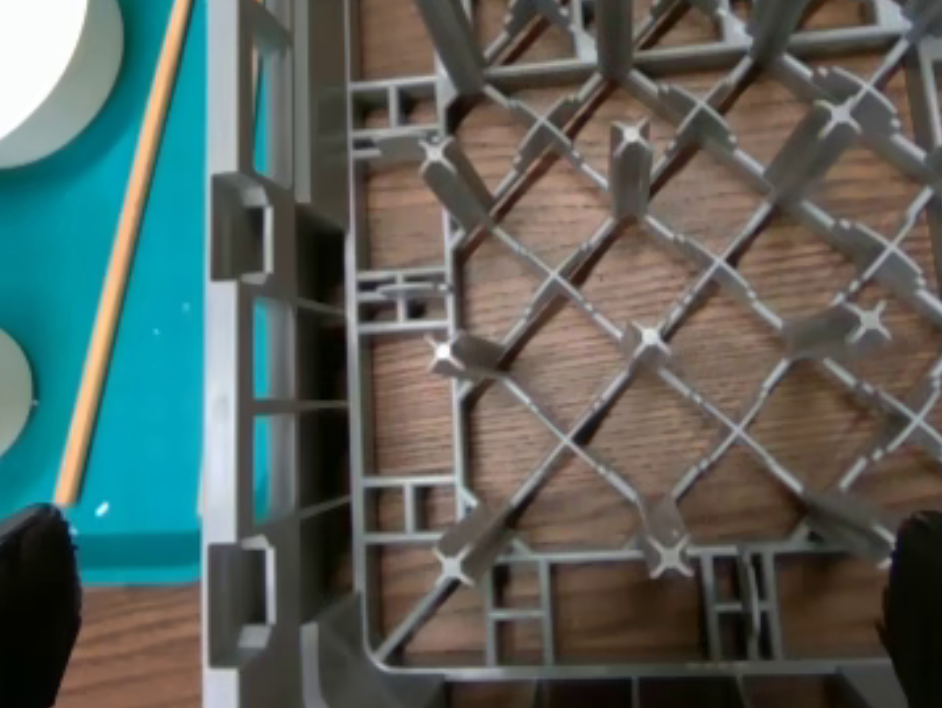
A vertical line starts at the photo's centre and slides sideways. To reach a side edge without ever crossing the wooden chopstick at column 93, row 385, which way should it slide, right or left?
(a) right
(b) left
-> (a) right
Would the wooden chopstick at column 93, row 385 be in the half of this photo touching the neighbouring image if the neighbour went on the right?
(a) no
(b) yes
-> (a) no
